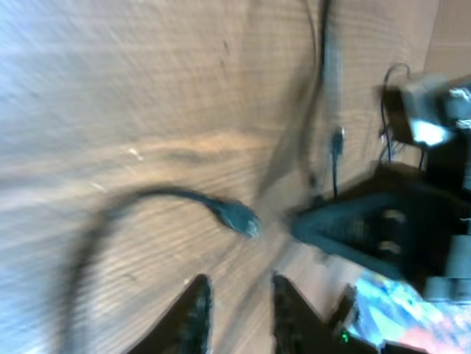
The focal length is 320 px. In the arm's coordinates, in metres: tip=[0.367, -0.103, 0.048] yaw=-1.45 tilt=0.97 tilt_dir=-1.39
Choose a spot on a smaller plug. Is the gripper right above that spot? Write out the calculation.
Smaller plug: pixel (236, 215)
Spot straight below the gripper: (115, 225)
Gap right in the image ≈ 0.080 m
Gap up in the image ≈ -0.033 m (as if seen from straight overhead; perspective puts the point's pixel above the landing spot)
Image right, in the arm's axes = (cos(yaw), sin(yaw)) = (cos(-1.45), sin(-1.45)) = (0.121, -0.993)
Image up, in the arm's axes = (-sin(yaw), cos(yaw)) = (0.993, 0.121)
Move = gap right × image right + gap up × image up = 0.080 × (0.121, -0.993) + (-0.033) × (0.993, 0.121) = (-0.023, -0.083) m
New position = tip + move = (0.367, -0.103) + (-0.023, -0.083) = (0.344, -0.186) m
Length of the move = √((-0.023)² + (-0.083)²) = 0.086 m
Lined up (within 0.02 m)? 0.086 ≥ 0.02, so no
